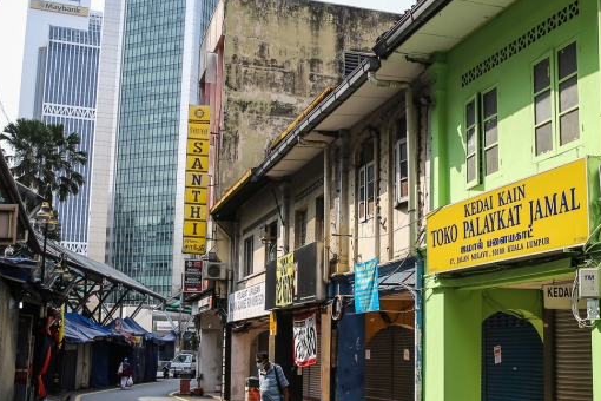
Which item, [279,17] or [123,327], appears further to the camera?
[123,327]

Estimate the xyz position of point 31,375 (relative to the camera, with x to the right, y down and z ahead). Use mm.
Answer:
(-6776, 4445, 19671)

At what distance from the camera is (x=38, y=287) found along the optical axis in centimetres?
1508

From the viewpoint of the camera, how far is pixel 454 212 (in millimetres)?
12041

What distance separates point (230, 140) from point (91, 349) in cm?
1712

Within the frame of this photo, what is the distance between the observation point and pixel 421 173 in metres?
14.2

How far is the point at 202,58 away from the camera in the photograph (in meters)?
37.5

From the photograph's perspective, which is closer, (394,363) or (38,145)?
(394,363)

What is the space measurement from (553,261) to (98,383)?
36.0 metres

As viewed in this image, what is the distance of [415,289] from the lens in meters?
13.4

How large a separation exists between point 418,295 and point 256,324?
13937 millimetres

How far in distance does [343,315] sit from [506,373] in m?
3.91

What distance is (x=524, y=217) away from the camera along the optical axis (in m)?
9.91

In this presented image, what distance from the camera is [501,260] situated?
34.3 feet

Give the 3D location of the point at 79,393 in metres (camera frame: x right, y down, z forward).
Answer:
(-9.83, 8.64, 34.54)

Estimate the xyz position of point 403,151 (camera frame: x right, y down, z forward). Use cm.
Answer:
(211, -99, 1544)

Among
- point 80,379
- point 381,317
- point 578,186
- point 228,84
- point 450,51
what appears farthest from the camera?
point 80,379

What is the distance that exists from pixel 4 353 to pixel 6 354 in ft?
0.85

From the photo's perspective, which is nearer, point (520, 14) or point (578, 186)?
point (578, 186)

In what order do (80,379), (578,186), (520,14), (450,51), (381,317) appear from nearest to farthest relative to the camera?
(578,186), (520,14), (450,51), (381,317), (80,379)

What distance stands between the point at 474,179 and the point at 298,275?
8.00 metres

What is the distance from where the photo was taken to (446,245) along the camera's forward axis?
12.2m

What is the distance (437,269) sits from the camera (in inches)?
489
